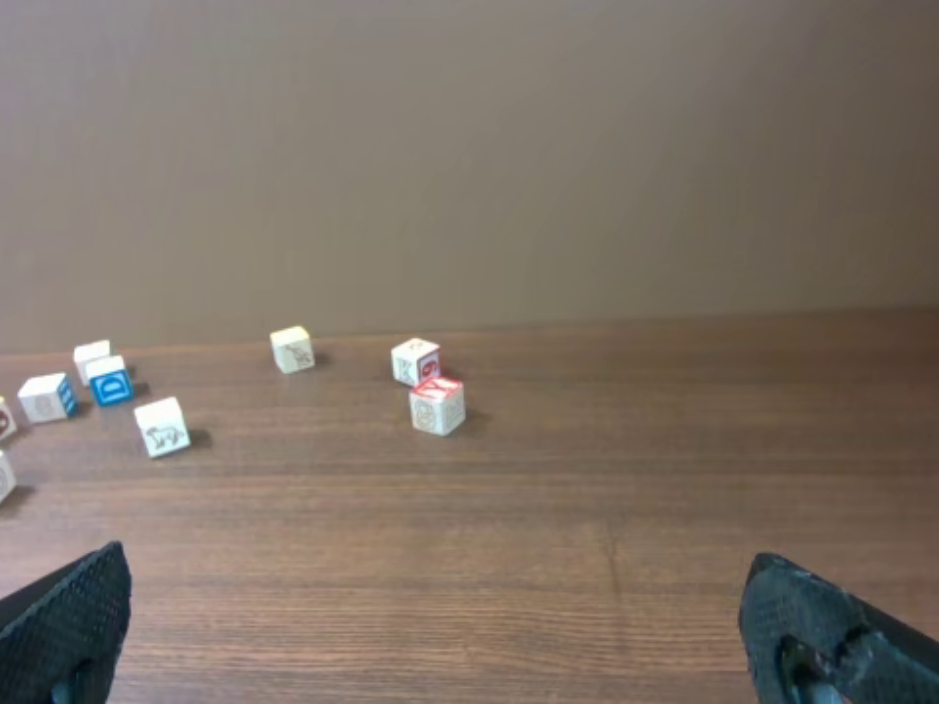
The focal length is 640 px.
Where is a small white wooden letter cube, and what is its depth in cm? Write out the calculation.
Pixel: (439, 394)
Opposite edges: (437, 378), (437, 433)
Apparent size = 433 - 378 = 55 px
Actual size ≈ 4.0 cm
Depth = focal length × actual size / apparent size = 640 × 4.0 / 55 = 46.5 cm
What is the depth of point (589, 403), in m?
0.49
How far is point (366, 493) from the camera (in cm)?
41.2
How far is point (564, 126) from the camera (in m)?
0.55
